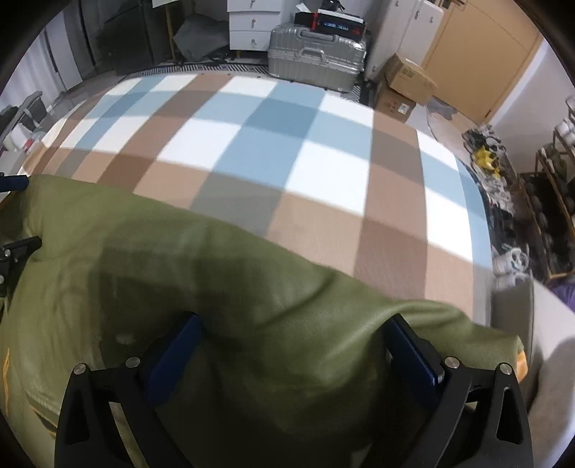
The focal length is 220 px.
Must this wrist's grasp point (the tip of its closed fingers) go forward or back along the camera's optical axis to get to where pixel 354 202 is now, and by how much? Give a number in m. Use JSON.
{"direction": "forward", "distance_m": 0.031}

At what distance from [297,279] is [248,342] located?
0.04 meters

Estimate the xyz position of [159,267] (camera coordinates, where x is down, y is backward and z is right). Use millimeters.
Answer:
(11, -117, -80)

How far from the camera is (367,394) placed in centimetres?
9.9

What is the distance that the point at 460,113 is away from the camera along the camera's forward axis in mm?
1132

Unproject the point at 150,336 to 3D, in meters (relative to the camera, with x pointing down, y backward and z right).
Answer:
(0.050, -0.101, -0.082)

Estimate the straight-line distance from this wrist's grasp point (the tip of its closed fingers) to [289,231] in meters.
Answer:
0.05

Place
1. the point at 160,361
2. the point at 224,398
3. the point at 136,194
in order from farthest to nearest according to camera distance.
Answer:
the point at 136,194, the point at 224,398, the point at 160,361

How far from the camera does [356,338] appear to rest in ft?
0.36

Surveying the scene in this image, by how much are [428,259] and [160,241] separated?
0.19 m

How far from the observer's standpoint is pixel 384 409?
3.71 inches

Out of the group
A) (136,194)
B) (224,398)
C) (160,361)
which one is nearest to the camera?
(160,361)

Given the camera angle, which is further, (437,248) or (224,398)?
(437,248)

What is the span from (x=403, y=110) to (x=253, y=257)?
1.10 m

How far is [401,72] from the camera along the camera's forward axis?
0.63 m

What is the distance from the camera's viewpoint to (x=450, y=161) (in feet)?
0.67

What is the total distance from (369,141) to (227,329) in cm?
20.3

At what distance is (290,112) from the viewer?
7.75 inches

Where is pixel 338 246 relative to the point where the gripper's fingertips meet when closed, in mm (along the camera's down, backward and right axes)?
(-39, -16, 29)

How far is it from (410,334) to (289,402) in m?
0.07

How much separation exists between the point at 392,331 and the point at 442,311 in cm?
5.4

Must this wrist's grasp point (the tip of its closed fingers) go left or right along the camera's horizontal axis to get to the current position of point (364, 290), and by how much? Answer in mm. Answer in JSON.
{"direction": "right", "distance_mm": 40}

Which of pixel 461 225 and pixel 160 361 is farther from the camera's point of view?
pixel 461 225

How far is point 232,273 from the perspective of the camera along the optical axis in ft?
0.39

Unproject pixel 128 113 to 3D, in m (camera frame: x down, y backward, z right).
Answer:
(-0.177, -0.186, -0.214)

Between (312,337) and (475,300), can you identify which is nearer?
(312,337)

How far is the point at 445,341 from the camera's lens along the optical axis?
112mm
